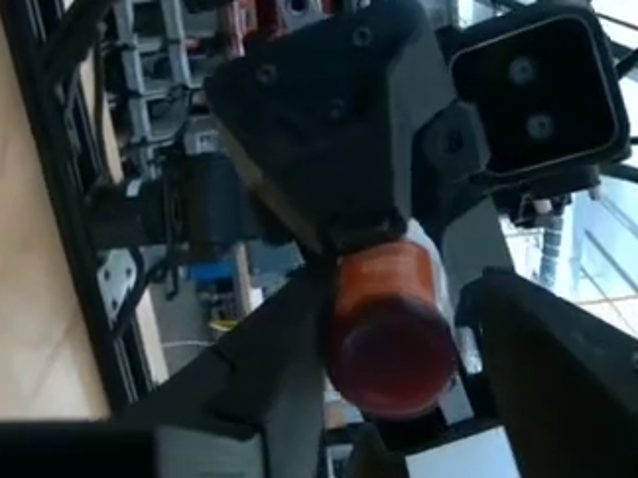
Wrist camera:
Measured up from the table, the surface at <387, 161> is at 221 mm.
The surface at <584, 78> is 290 mm above the table.
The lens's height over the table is 209 mm.
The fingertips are 222 mm off the table.
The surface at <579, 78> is 289 mm above the table.
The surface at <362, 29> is 222 mm above the table.
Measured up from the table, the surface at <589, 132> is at 292 mm.
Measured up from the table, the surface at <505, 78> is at 268 mm.
